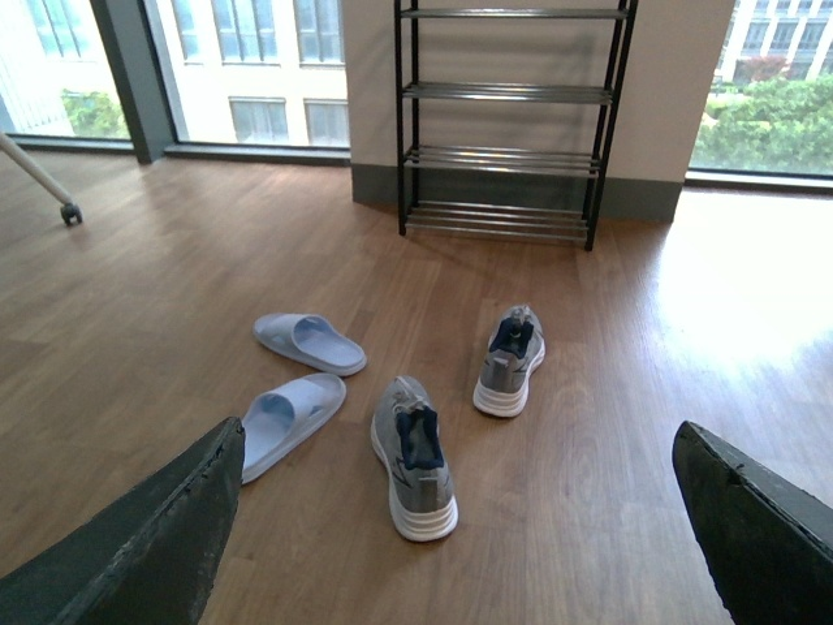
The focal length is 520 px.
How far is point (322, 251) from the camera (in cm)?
130.3
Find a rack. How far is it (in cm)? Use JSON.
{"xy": [596, 156], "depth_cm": 134.9}
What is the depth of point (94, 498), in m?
0.687
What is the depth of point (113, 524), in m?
0.070
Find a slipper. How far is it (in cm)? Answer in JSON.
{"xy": [284, 416], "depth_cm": 77.4}
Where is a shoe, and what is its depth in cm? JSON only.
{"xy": [404, 429], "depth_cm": 66.7}
